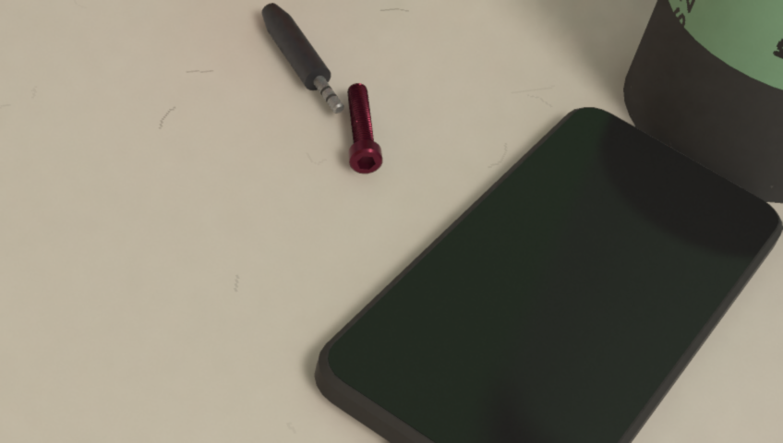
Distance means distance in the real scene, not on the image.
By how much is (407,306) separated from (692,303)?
3.11 inches

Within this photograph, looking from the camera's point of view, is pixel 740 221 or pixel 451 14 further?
pixel 451 14

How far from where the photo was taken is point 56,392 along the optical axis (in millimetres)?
343

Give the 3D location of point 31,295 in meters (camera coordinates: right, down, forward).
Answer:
(-0.086, 0.018, 0.362)

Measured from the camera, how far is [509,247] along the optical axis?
1.310ft

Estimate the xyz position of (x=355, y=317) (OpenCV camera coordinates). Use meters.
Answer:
(-0.009, 0.023, 0.370)

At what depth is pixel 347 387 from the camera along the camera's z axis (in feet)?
1.156

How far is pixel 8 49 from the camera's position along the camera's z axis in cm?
42.6

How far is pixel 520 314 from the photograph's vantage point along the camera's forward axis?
38.2 centimetres

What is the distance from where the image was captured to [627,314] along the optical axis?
0.391 m

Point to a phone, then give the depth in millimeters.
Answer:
[555,296], 390 millimeters

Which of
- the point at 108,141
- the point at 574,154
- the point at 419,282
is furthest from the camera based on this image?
the point at 574,154

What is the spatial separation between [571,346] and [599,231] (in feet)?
0.152

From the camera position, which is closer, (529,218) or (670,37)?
(529,218)

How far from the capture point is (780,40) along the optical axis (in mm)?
415

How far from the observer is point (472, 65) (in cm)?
46.9

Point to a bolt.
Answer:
(362, 132)

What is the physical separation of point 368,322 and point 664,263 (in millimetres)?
89

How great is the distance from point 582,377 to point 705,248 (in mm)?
68
